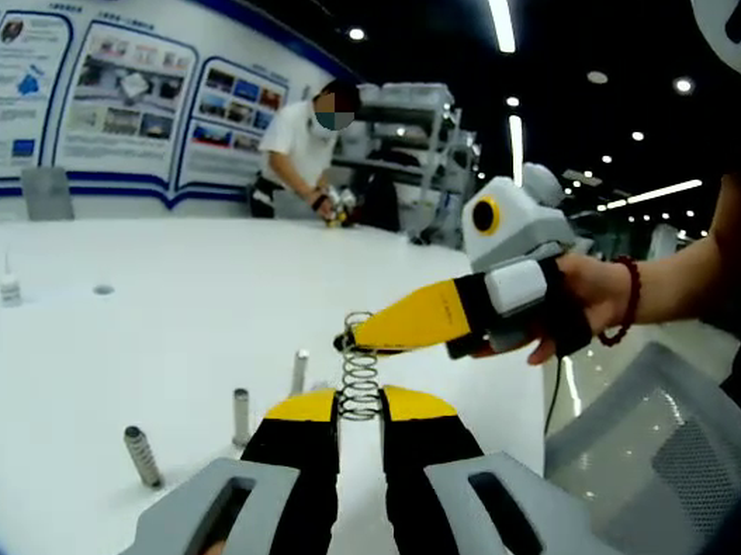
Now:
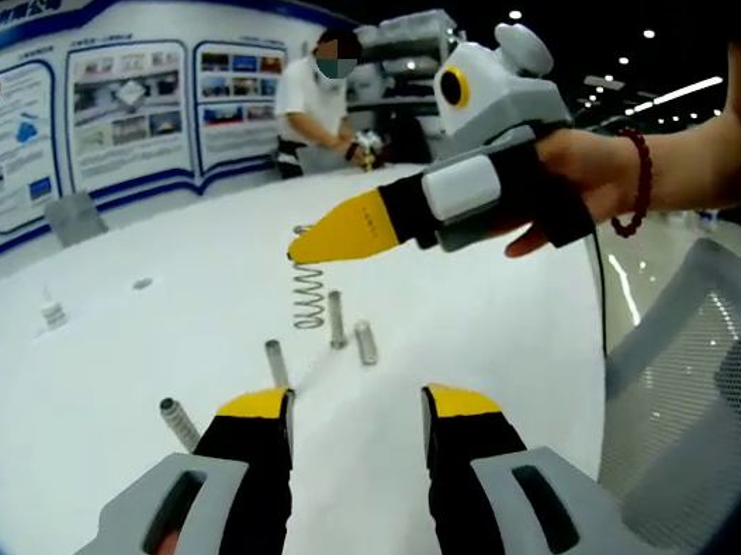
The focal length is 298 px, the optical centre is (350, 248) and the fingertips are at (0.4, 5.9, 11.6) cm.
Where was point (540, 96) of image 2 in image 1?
[557, 223]
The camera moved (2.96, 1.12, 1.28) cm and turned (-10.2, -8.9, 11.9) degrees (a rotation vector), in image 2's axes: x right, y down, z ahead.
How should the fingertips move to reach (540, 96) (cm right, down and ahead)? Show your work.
Same point in image 1: (557, 223)
Lens distortion: too large to triangulate
Estimated depth ≈ 12.4 cm
Right of the camera ≈ 10.5 cm
Down from the camera ≈ -8.4 cm
Offset = (right, down, depth) - fingertips = (10.5, -8.4, 12.4) - (0.4, 5.9, 11.6) = (10.1, -14.3, 0.8) cm
If I closed now, would that point be between the fingertips? no
